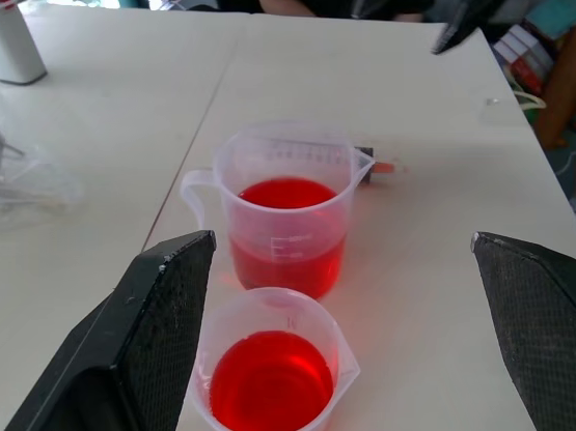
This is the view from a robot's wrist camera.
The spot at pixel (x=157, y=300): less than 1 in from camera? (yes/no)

no

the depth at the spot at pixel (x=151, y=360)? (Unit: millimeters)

66 mm

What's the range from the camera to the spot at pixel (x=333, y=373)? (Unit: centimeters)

22.2 cm

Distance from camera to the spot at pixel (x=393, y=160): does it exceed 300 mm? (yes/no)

yes

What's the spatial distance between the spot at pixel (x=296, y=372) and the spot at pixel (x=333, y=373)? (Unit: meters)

0.033 m

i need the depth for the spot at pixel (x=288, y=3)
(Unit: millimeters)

925 mm

